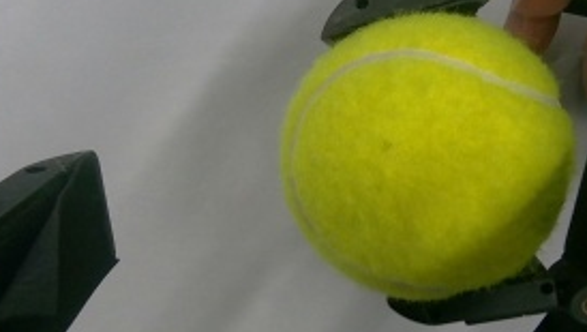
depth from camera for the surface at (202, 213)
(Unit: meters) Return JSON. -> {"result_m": 0.189}
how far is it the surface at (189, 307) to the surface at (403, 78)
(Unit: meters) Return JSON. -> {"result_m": 0.141}
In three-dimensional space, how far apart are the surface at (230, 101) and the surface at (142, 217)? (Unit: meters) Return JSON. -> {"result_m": 0.058}
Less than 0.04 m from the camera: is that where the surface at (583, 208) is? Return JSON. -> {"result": false}
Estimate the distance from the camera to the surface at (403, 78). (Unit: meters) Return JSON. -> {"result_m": 0.091}
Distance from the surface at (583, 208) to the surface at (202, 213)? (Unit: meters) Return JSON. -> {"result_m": 0.139}
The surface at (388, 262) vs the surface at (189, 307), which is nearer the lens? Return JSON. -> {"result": "surface at (388, 262)"}
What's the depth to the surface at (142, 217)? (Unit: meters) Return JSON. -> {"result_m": 0.188}
